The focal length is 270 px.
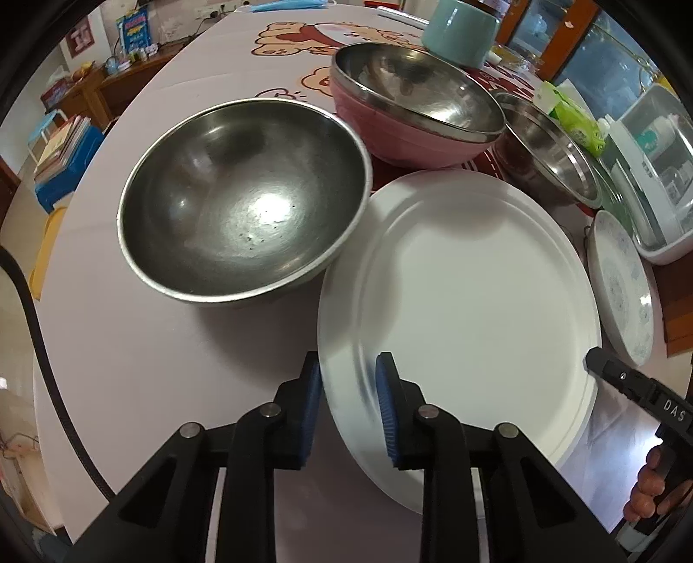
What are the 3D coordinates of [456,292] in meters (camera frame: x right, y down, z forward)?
(0.064, -0.001, 0.145)

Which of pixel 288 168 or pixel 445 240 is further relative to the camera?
pixel 445 240

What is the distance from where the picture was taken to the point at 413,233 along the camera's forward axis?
14.8cm

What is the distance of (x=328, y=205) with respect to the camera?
11.0 cm

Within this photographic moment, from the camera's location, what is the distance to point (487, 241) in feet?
0.515

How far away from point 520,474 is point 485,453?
1.6cm

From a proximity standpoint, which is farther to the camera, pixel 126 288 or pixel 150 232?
pixel 126 288

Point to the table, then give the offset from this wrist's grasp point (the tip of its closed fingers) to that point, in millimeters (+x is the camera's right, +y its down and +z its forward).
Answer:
(130, 345), offset (-121, -5, -18)

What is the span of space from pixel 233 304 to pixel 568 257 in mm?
225

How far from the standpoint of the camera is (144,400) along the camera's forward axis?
0.105 metres

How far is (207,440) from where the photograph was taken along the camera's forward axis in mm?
67

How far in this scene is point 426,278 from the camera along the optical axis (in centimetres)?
14.4

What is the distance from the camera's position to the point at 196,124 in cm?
9.6

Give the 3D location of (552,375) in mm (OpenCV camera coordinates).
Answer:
(142, 56, 136)

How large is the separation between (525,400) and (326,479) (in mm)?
126

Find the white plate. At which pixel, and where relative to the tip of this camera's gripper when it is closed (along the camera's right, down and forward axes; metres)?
[467,294], offset (0.072, -0.035, 0.015)

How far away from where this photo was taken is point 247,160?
0.113 m

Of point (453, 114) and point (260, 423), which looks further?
point (453, 114)

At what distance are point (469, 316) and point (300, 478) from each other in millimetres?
127
